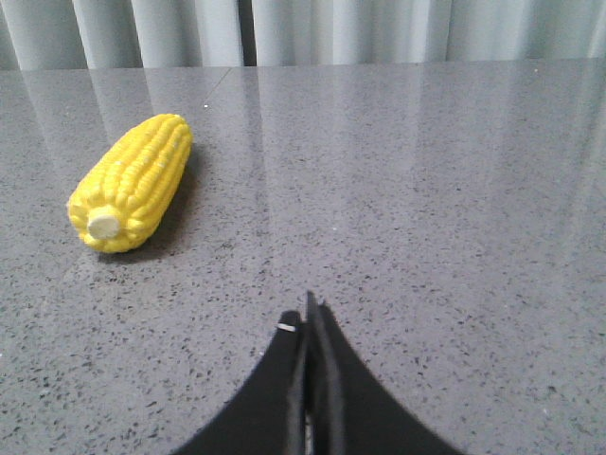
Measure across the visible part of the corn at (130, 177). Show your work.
Real span ≈ 5.3 cm
Edges: (105, 154), (166, 210)
Span in the image = sqrt((166 - 105)^2 + (210 - 154)^2) = 83 px
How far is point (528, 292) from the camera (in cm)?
23.5
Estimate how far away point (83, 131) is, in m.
0.47
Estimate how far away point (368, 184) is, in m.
0.35
